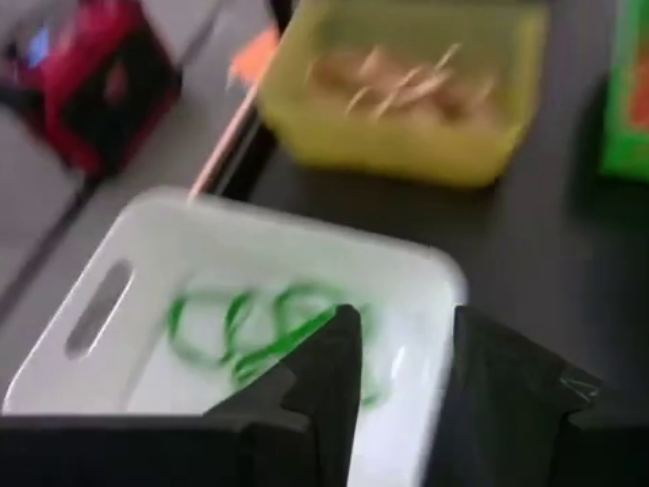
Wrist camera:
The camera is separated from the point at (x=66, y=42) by 136 centimeters.
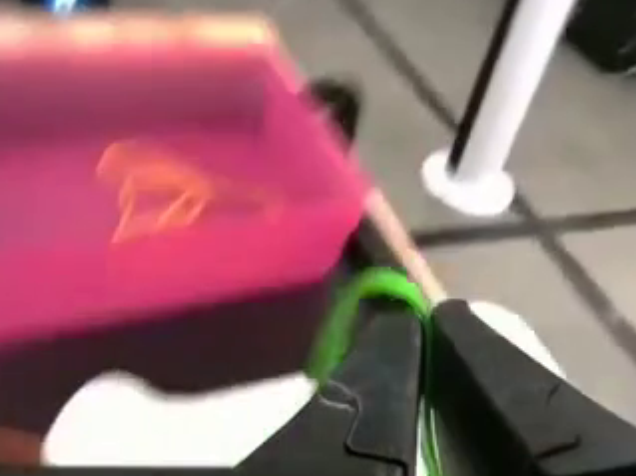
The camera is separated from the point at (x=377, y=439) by 6 centimeters.
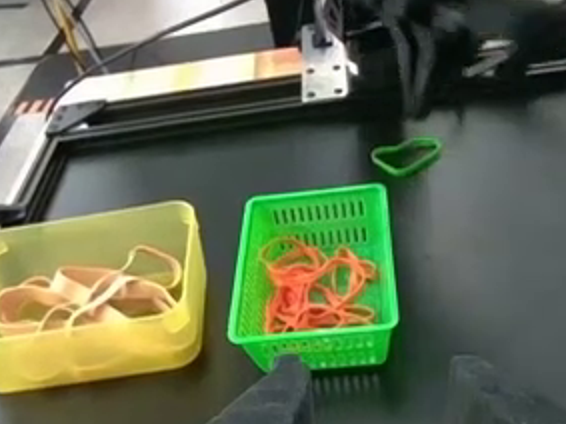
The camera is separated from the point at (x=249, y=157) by 69 centimeters.
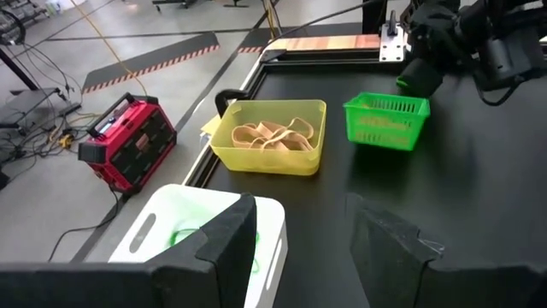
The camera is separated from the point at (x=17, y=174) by 207 centimeters.
